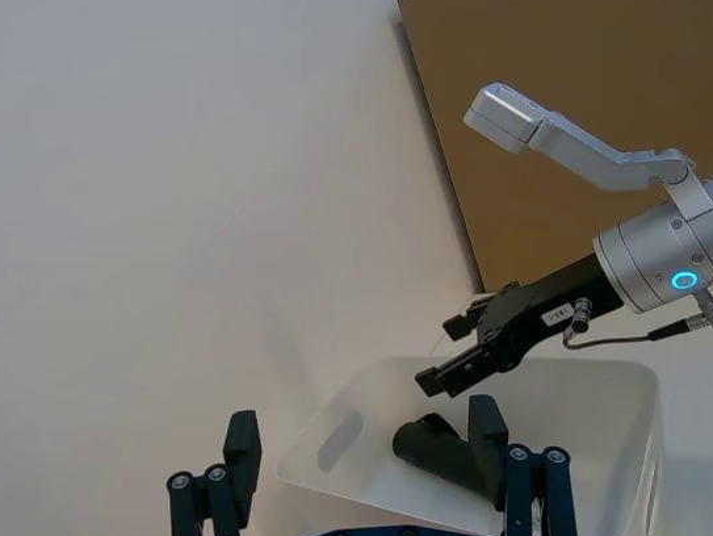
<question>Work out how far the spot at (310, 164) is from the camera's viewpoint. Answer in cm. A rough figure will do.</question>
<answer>About 63 cm</answer>
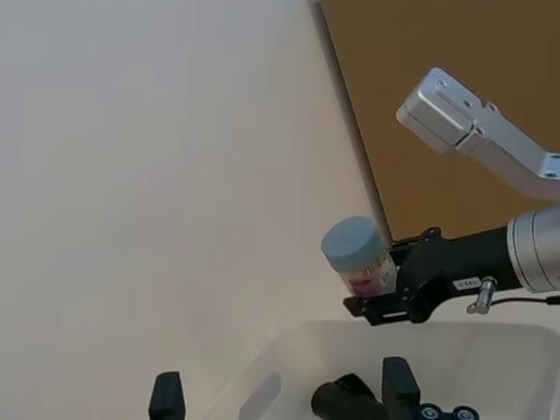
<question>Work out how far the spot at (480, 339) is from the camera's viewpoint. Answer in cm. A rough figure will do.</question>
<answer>About 48 cm</answer>
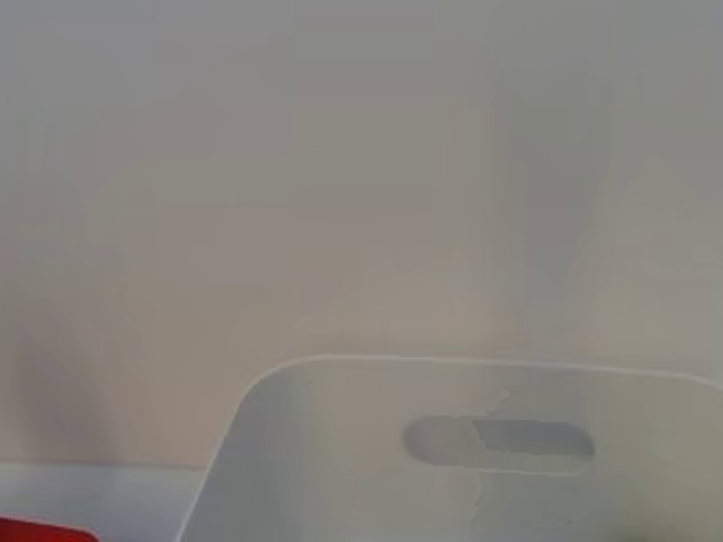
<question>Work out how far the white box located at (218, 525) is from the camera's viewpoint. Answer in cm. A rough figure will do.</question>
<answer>About 30 cm</answer>
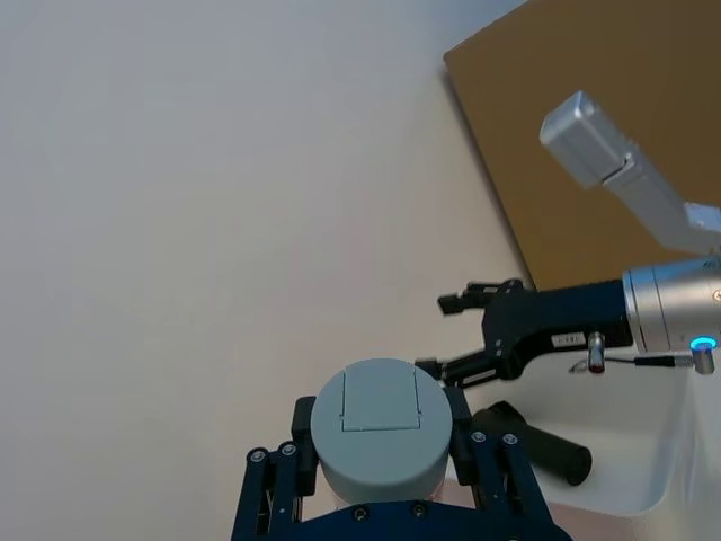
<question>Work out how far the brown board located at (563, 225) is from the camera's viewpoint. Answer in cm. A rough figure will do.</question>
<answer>About 84 cm</answer>
